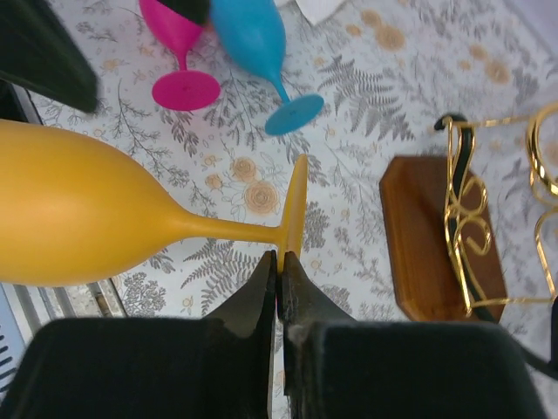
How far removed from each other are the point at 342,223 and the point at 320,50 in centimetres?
24.6

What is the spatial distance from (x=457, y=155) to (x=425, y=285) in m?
0.145

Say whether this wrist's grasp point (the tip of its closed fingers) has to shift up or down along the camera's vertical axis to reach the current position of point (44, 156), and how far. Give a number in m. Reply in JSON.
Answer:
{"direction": "up", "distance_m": 0.041}

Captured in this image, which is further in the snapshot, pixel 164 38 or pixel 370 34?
pixel 370 34

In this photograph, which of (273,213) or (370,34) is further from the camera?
(370,34)

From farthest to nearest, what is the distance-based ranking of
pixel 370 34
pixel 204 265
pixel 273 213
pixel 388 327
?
pixel 370 34 > pixel 273 213 > pixel 204 265 > pixel 388 327

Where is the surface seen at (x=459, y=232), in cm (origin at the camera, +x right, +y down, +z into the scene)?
(20.0, 2.2, 38.2)

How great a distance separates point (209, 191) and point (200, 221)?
0.785 ft

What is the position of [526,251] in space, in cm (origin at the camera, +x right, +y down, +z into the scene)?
(31.0, 4.9, 42.8)

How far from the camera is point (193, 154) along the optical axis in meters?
0.400

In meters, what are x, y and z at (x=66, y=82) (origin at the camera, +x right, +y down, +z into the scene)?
(-0.063, -0.038, 0.099)

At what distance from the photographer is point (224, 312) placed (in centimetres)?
8.4

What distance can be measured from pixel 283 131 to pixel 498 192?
29.4 centimetres

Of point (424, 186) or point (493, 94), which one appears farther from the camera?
point (493, 94)

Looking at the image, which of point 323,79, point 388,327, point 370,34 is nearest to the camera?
point 388,327

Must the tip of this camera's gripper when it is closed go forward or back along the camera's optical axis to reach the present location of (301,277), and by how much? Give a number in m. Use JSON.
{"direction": "back", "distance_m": 0.040}

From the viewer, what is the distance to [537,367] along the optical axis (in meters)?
0.285

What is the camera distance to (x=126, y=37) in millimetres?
430

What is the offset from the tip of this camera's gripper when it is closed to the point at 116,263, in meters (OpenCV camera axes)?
(-0.073, 0.003, 0.001)

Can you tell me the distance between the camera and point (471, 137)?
35.6 centimetres

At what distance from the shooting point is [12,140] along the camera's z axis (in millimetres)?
133

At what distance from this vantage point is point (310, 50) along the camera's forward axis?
46.6cm

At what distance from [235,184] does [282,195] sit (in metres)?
0.055

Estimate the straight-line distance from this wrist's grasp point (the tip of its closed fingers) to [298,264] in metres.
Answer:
0.026

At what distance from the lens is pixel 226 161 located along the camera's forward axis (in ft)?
1.322

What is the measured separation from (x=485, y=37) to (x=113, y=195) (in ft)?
1.977

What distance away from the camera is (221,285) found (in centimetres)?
36.3
